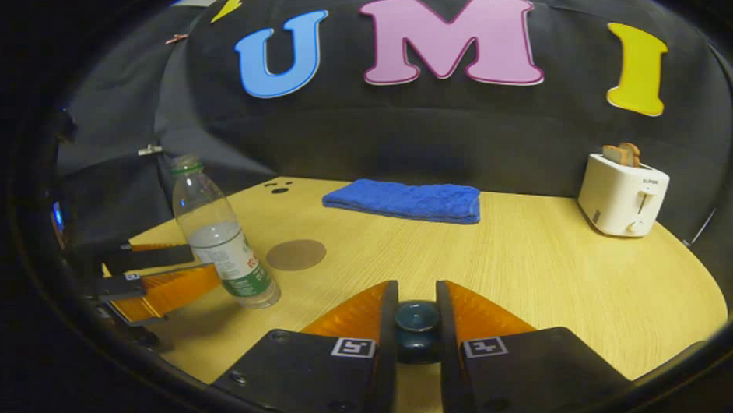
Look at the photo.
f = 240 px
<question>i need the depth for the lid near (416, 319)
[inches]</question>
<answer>about 4 in</answer>
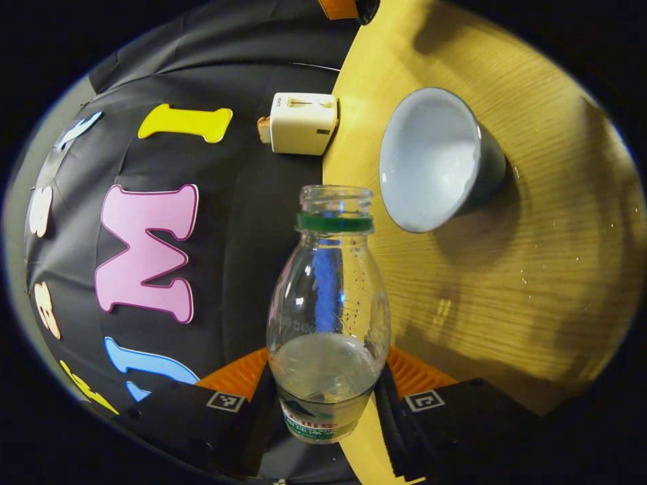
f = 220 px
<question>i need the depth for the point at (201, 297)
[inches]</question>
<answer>about 17 in</answer>
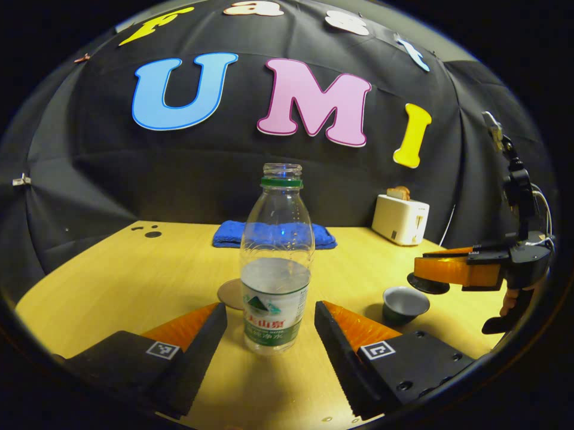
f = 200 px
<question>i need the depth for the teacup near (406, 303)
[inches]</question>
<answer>about 9 in</answer>
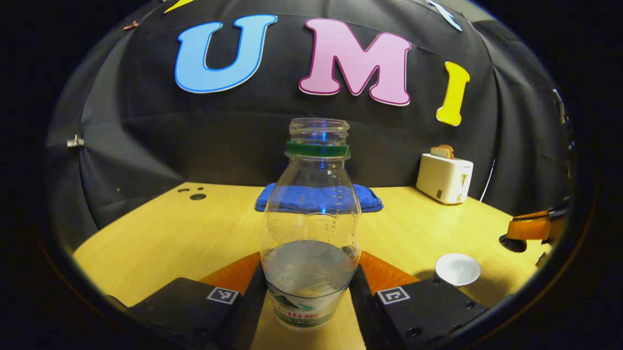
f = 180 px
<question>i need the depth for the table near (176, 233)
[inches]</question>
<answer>about 10 in</answer>
